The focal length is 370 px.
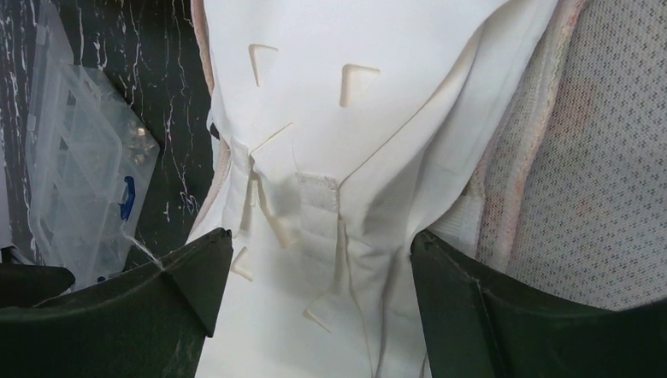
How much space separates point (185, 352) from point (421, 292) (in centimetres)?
7.7

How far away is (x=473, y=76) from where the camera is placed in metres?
0.117

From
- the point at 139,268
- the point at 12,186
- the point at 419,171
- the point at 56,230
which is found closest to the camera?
the point at 139,268

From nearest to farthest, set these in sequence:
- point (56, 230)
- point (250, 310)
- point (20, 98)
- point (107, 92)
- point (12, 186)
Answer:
point (250, 310), point (107, 92), point (56, 230), point (20, 98), point (12, 186)

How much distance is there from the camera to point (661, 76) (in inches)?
4.42

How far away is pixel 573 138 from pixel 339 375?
13.3 centimetres

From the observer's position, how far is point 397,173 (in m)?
0.124

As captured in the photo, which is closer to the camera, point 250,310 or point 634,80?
point 634,80

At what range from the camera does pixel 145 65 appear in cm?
30.1

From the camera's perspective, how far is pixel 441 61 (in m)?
0.115

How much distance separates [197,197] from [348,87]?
0.180 m

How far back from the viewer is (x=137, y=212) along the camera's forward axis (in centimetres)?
32.2

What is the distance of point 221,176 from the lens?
0.718 feet

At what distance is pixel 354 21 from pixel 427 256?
8.4 centimetres

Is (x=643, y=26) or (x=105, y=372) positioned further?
(x=643, y=26)

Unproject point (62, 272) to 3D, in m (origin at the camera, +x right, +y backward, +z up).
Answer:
(-0.184, -0.251, -0.057)

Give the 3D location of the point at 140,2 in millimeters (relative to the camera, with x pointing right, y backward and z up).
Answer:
(-154, -298, 149)

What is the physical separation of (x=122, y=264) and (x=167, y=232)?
91 mm

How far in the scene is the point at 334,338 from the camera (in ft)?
0.528

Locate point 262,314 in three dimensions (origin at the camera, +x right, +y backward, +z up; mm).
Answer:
(-36, -185, -63)

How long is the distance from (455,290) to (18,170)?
68.7cm

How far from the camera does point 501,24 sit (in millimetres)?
111
